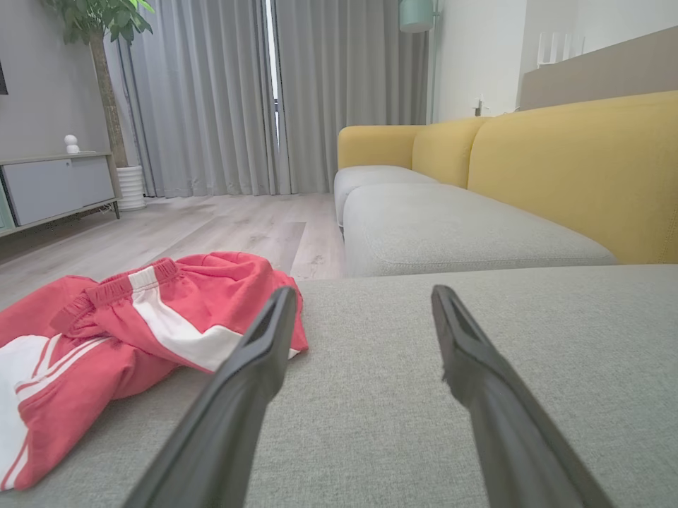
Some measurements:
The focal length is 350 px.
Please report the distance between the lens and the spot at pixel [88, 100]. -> Approx. 297.5 cm
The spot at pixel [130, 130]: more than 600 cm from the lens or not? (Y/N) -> N
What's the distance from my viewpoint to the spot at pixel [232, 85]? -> Approx. 352.7 cm
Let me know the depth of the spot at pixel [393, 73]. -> Approx. 352.4 cm
